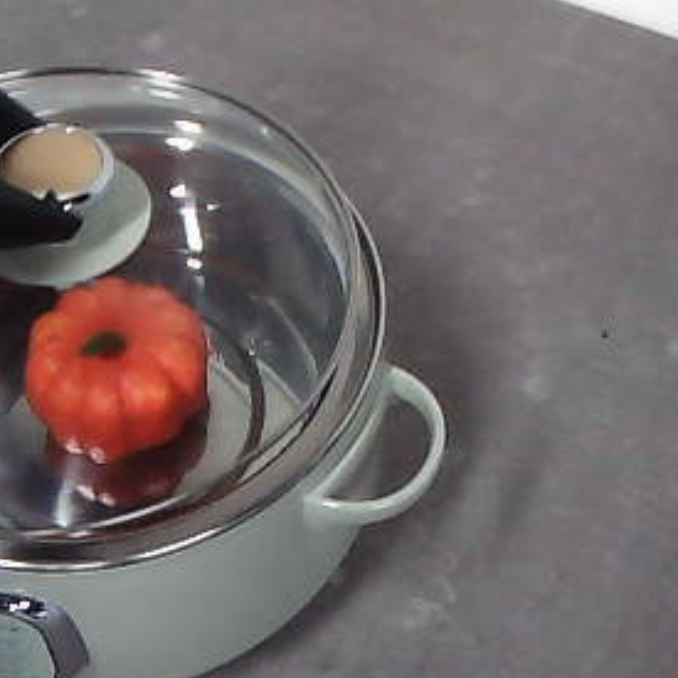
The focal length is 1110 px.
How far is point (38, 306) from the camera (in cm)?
55.6
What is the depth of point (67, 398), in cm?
46.8
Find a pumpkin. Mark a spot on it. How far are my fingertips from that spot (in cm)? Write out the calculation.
Where the fingertips would meet: pixel (361, 408), depth: about 13.4 cm
Pumpkin: pixel (117, 363), depth: about 47.1 cm
Forward = object depth - fingertip depth = 47.1 - 13.4 = 33.7 cm
Right of the fingertips: about -10.4 cm
Down from the fingertips: about 4.6 cm
Total distance = sqrt(forward^2 + right^2 + down^2) = sqrt(33.7^2 + (-10.4)^2 + 4.6^2) = 35.6 cm
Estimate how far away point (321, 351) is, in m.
0.530
